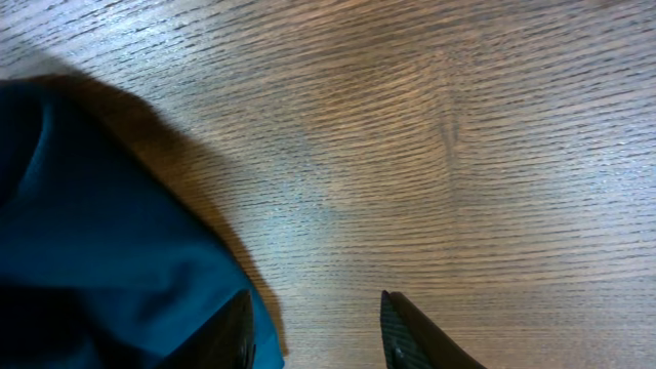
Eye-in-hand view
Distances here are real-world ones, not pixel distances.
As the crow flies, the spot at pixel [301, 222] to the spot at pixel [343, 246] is 2 centimetres.
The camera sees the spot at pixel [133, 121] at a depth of 12 centimetres.
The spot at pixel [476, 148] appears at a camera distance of 11 centimetres.
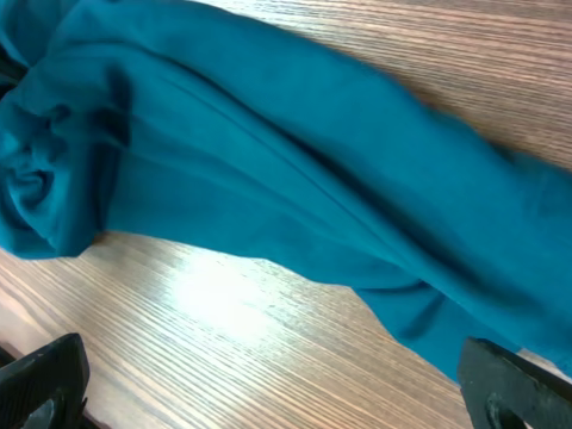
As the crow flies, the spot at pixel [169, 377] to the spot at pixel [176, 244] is 15 centimetres.
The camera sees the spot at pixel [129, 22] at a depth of 29 centimetres.
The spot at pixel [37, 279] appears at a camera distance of 48 centimetres.
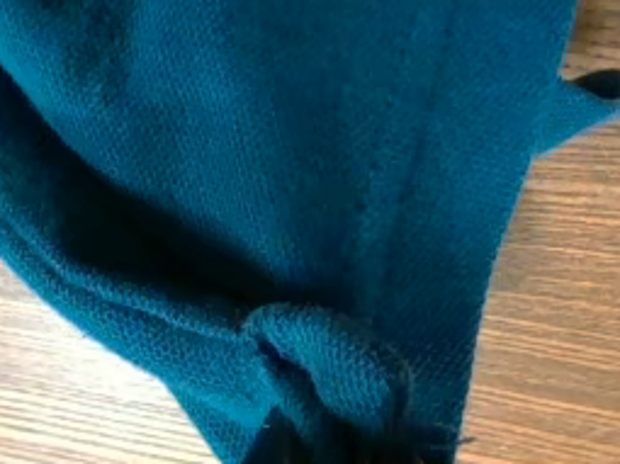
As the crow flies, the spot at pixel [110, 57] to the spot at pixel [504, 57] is 7 centimetres.
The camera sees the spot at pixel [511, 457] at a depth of 23 centimetres.
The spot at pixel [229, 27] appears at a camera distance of 14 centimetres.
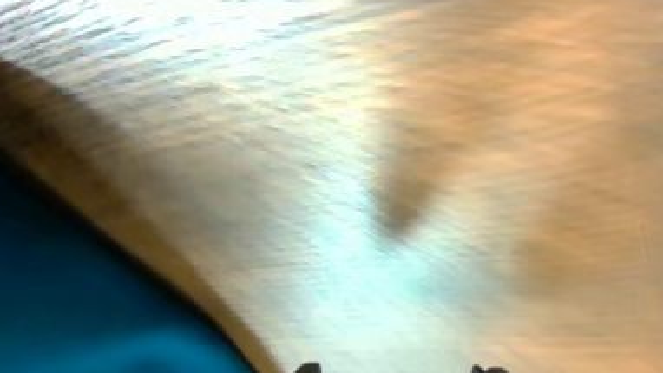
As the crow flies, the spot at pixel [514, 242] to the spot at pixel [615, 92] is 3 centimetres.
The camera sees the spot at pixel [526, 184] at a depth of 8 centimetres.
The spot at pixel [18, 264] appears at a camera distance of 12 centimetres.
